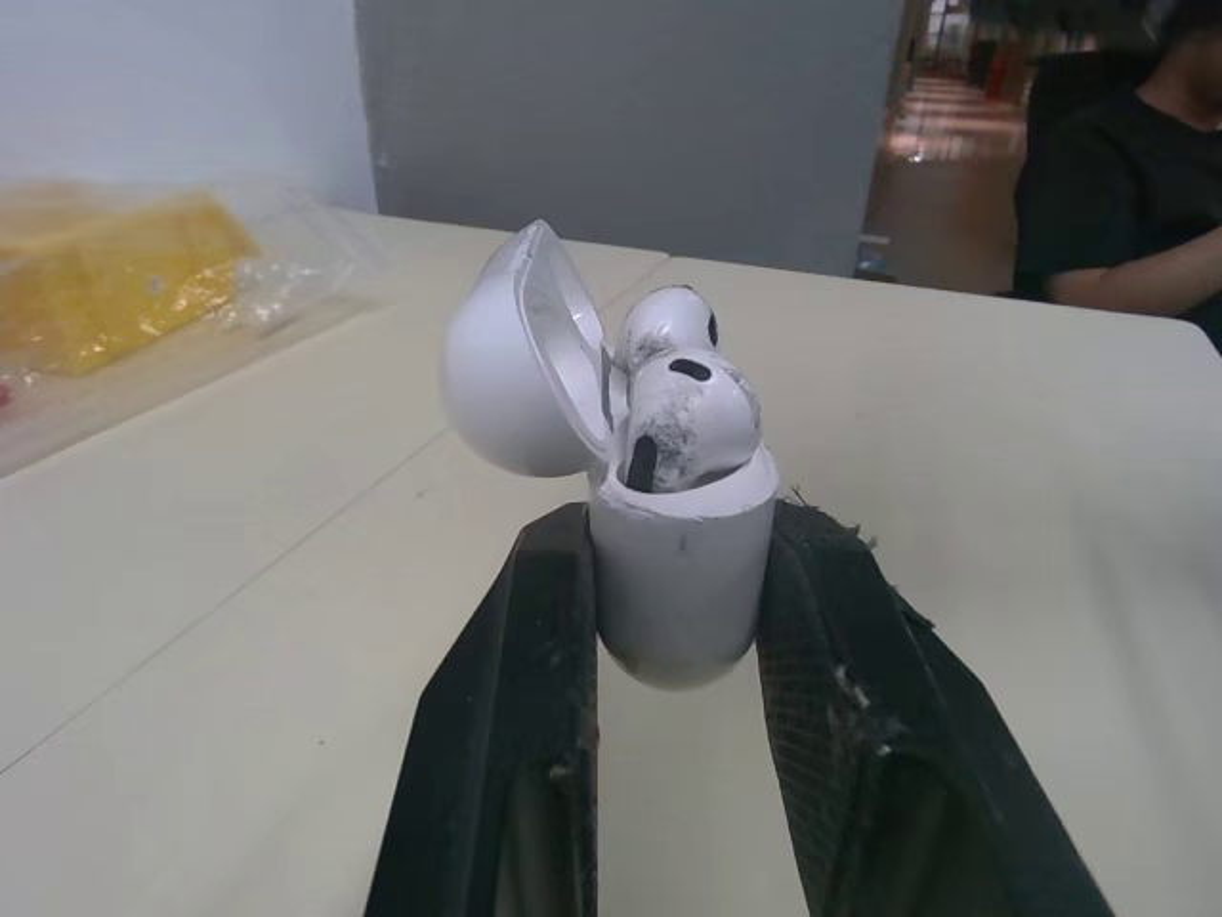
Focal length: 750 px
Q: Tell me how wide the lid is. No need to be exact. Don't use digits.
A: Two centimetres
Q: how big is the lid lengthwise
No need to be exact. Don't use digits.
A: Three centimetres
